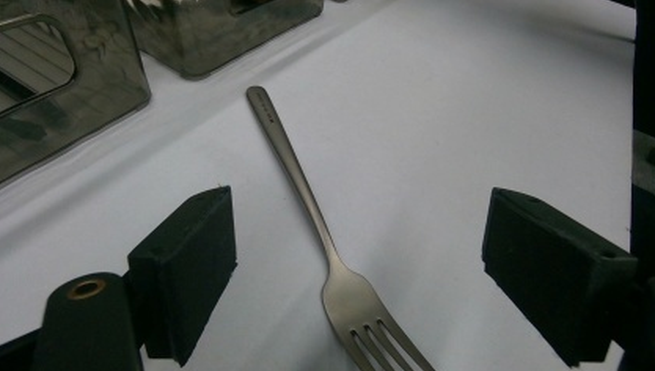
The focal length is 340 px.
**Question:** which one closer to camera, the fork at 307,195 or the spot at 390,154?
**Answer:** the fork at 307,195

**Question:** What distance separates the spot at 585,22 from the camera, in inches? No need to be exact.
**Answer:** approx. 15 inches

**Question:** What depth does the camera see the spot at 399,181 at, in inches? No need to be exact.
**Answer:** approx. 7 inches

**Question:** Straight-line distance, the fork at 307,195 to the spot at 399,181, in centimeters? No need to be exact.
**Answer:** approx. 5 centimeters

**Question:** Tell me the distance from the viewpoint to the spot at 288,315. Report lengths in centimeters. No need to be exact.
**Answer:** approx. 13 centimeters

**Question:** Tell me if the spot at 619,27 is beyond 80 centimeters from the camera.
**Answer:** no

